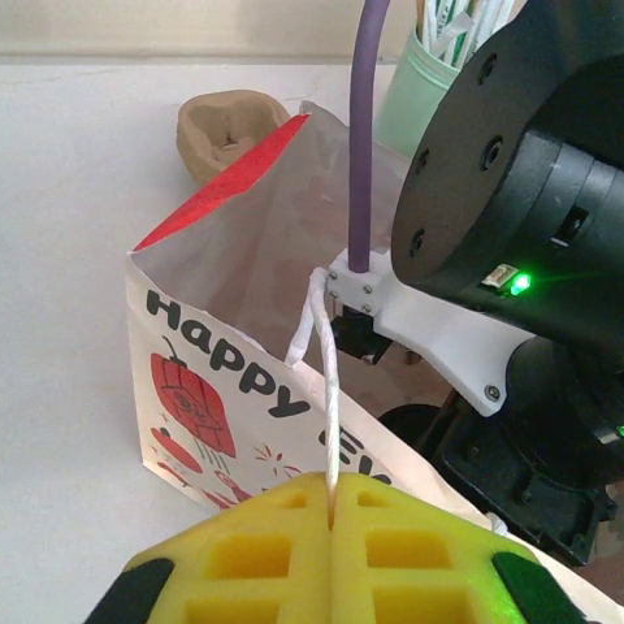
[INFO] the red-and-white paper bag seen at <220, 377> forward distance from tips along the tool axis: 77 mm
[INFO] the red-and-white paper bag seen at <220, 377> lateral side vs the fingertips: Left
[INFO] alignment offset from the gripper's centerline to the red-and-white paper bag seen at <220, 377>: Left 37 mm, then down 23 mm
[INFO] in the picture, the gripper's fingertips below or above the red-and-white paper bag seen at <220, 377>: Below
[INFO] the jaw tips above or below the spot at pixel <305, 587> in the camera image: Above
